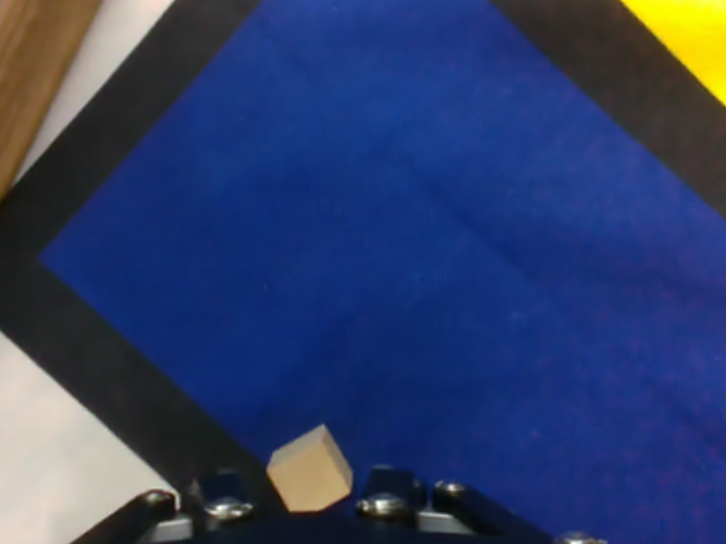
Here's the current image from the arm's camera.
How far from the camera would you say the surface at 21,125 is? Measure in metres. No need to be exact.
about 0.25 metres
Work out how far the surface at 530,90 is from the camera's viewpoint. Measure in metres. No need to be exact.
about 0.27 metres
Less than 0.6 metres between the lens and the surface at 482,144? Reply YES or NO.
YES
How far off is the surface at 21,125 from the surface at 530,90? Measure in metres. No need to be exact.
about 0.16 metres
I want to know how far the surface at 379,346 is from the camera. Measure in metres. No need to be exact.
about 0.27 metres
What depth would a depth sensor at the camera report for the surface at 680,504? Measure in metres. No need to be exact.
about 0.28 metres
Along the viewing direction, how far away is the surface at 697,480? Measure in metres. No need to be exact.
about 0.28 metres
